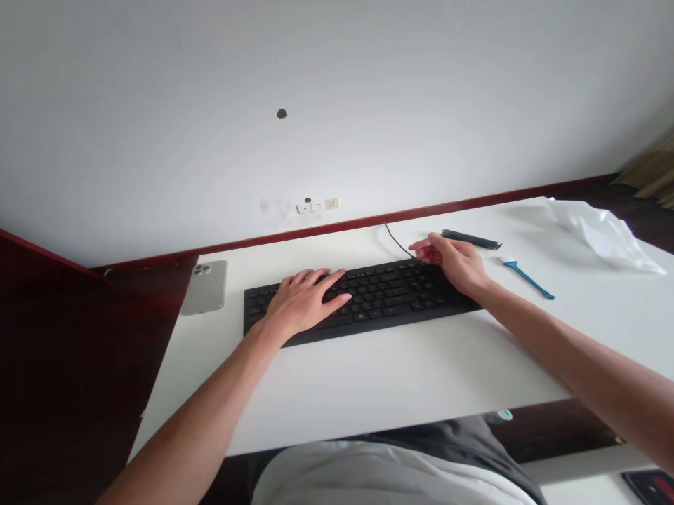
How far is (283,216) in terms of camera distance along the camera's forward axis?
134.2 cm

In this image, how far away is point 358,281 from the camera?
0.406 metres

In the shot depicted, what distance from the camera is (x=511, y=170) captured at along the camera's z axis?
147.9 cm

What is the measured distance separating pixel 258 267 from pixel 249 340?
225 mm

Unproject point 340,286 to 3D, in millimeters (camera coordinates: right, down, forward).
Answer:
(4, 82, 399)

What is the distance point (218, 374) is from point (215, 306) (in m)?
0.180

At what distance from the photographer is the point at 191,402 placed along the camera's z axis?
0.247m

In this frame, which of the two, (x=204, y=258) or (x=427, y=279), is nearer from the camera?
(x=427, y=279)

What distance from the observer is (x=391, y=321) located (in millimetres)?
354

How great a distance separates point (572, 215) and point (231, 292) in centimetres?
73.7

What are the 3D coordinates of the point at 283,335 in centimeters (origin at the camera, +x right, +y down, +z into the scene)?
(-7.8, 15.7, 30.4)

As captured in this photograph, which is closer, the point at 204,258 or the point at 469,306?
the point at 469,306

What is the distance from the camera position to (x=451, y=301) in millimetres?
374

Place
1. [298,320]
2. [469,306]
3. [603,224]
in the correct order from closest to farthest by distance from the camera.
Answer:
[298,320] < [469,306] < [603,224]

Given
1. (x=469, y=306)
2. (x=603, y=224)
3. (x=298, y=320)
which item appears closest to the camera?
(x=298, y=320)

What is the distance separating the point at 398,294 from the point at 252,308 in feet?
0.851

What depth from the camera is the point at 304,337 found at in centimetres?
34.1

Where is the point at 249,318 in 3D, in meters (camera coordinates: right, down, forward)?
(-0.152, 0.152, 0.364)

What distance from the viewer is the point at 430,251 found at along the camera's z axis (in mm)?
396

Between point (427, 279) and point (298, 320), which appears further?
point (427, 279)

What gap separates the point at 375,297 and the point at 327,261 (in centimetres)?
15.7

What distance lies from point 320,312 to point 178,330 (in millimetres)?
276

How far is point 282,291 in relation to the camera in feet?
1.220
